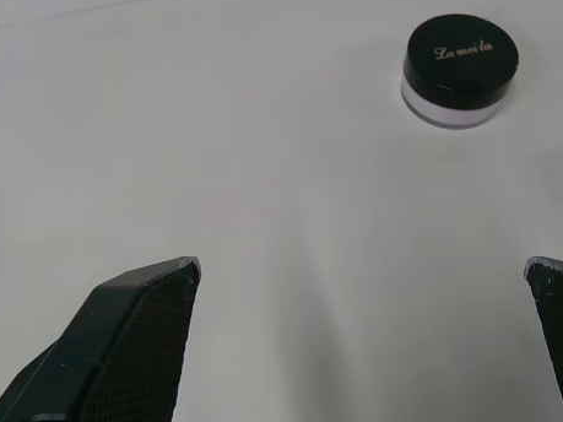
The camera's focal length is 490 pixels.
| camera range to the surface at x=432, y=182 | 8.3 in |
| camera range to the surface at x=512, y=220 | 7.7 in |
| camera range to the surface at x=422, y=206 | 8.1 in |
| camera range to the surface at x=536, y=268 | 3.7 in |
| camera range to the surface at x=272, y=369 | 7.0 in |
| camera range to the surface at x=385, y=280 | 7.4 in |
